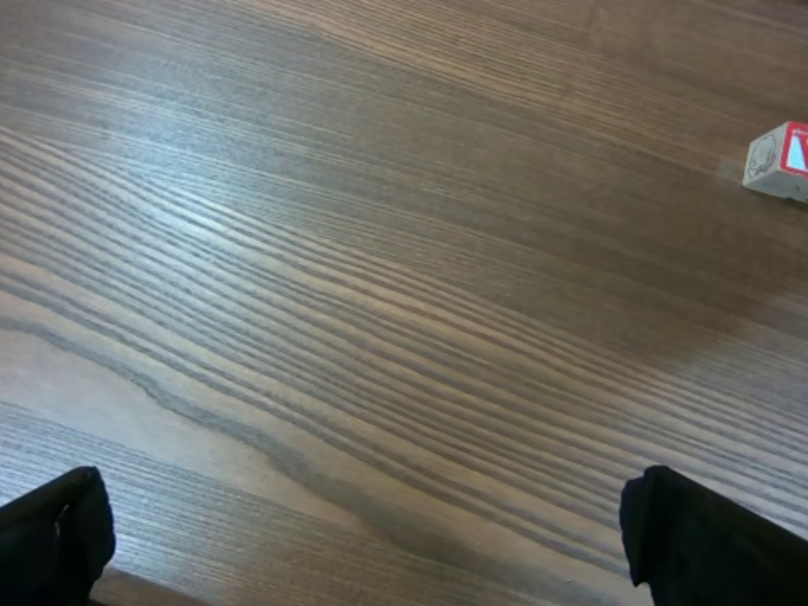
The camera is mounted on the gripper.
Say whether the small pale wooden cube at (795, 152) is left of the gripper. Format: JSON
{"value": false}
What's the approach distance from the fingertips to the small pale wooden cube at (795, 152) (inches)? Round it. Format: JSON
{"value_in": 9}
